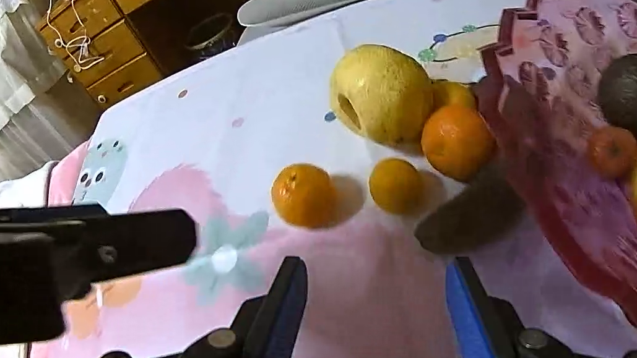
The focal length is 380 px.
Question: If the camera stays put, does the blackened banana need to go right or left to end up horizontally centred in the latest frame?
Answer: left

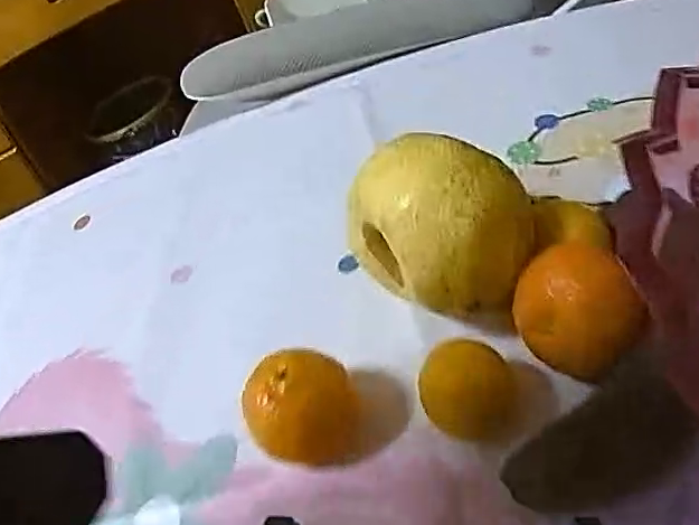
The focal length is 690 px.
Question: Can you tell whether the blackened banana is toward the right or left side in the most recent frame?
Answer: right

